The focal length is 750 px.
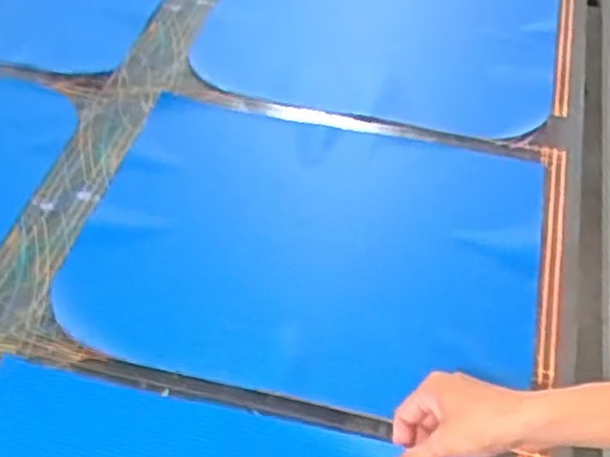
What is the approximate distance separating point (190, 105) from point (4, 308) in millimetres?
356

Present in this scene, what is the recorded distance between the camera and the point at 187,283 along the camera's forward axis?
0.80 meters

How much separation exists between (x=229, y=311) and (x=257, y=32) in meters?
0.53

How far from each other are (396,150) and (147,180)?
11.78 inches

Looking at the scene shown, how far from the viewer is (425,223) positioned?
2.744 feet

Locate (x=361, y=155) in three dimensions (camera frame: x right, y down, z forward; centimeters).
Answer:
(6.7, -8.7, 89.7)

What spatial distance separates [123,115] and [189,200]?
0.17 metres

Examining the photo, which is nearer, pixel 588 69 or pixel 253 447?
pixel 253 447

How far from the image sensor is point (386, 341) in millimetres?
754

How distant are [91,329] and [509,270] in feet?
1.41

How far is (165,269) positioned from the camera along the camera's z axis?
80.5 centimetres

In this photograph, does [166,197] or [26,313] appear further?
[166,197]

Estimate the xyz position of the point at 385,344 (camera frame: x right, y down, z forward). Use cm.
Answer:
(8.2, 11.8, 75.1)

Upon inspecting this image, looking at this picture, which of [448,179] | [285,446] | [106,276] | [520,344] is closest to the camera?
[285,446]

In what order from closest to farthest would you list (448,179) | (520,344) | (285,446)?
(285,446) < (520,344) < (448,179)

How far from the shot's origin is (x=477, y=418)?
55.2cm

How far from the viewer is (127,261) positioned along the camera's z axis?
0.80 m

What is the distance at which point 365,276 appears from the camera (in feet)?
2.64

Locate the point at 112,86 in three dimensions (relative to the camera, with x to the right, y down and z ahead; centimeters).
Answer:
(-25.8, -19.0, 100.9)

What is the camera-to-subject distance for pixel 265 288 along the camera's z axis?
80.2 cm

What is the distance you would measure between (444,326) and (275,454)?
0.744 feet

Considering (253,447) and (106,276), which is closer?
(253,447)

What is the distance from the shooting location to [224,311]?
2.547 ft
